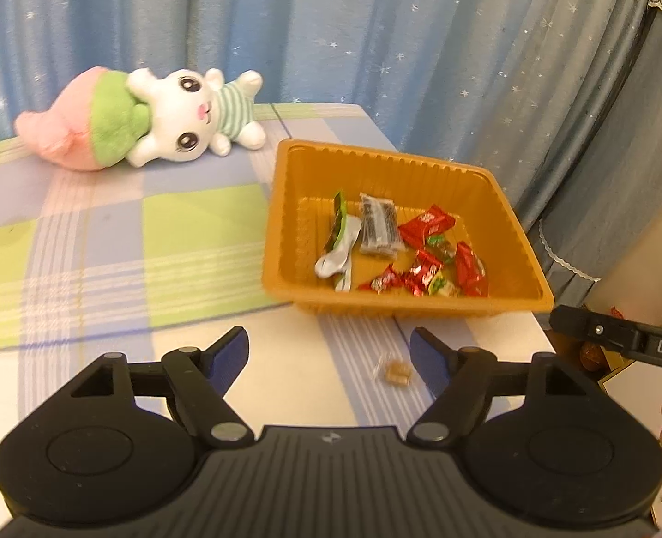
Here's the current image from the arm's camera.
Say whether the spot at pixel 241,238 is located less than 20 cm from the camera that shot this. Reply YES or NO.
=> NO
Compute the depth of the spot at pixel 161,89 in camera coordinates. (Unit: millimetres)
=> Roughly 347 mm.
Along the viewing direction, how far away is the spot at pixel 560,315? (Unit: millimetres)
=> I'd say 193 mm.
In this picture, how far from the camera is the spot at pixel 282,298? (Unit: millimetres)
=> About 246 mm.
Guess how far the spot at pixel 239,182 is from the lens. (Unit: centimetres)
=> About 41.5 cm from the camera.
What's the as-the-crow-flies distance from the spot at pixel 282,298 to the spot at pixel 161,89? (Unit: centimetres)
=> I'd say 31.5 cm.
